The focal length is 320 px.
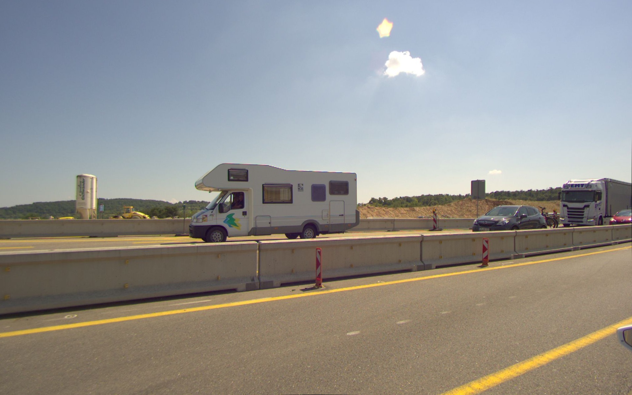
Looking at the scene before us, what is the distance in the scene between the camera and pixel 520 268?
7803mm

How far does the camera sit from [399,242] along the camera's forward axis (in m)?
7.39

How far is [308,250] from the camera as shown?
598 cm

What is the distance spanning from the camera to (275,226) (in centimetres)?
1264

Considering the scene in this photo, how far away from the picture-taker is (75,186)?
5007 centimetres

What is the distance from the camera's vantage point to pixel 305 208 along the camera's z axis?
1321cm

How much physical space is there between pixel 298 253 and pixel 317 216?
290 inches

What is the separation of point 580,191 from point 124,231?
35.1m

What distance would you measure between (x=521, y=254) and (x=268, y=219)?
28.1 feet

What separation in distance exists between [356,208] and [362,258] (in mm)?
7487

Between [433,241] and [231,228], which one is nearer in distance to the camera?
[433,241]

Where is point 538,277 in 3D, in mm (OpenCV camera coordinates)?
(4553, 1545, 6700)

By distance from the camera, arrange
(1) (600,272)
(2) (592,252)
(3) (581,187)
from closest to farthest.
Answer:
(1) (600,272)
(2) (592,252)
(3) (581,187)

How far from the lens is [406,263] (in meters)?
7.42

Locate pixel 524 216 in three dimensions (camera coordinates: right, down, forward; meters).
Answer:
(9.54, 0.72, 15.03)

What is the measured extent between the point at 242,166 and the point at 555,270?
9.87m

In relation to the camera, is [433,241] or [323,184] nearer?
[433,241]

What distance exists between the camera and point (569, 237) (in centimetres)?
1204

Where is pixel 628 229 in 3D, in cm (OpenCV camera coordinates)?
(1525, 140, 1595)

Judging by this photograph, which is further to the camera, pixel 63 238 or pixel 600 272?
pixel 63 238

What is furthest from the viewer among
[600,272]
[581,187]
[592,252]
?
[581,187]

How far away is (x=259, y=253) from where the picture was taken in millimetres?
5836

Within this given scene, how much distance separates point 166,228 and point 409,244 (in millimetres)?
12728
